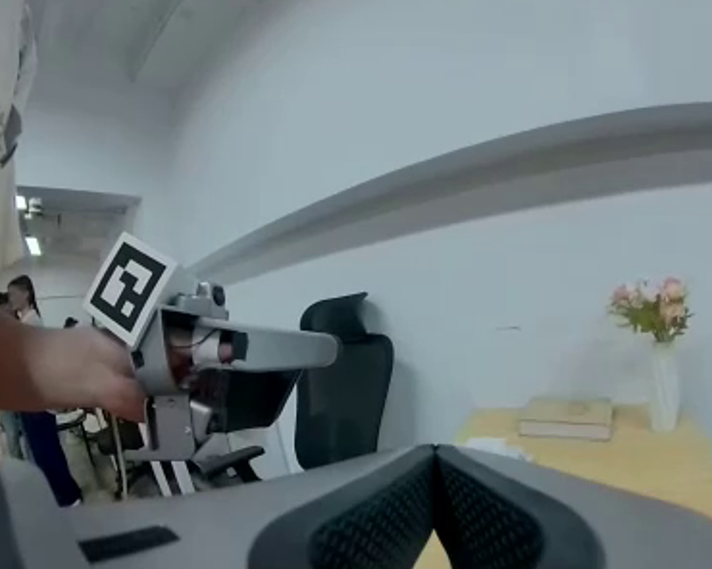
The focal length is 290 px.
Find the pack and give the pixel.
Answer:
(487, 445)

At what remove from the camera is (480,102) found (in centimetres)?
66.4

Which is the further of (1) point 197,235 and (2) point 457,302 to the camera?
(1) point 197,235

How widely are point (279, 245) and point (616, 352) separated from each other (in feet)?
4.731

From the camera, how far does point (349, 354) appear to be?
1019 millimetres

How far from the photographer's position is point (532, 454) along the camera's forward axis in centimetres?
48.2

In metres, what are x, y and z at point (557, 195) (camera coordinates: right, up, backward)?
(0.545, 0.268, -0.670)

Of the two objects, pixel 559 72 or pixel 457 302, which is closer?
pixel 559 72

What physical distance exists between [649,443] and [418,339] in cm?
74.1

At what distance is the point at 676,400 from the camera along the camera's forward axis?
1.115 ft

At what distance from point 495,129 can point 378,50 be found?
57.9 centimetres

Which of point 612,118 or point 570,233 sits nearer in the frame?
point 612,118

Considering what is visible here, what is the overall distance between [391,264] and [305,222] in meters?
0.456

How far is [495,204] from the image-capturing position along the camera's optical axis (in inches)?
31.18

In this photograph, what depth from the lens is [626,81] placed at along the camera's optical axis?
0.416m

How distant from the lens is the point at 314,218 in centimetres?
123.2

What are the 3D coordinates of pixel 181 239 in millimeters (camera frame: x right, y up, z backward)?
(-1177, 306, -1943)

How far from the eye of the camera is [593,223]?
60.5 cm
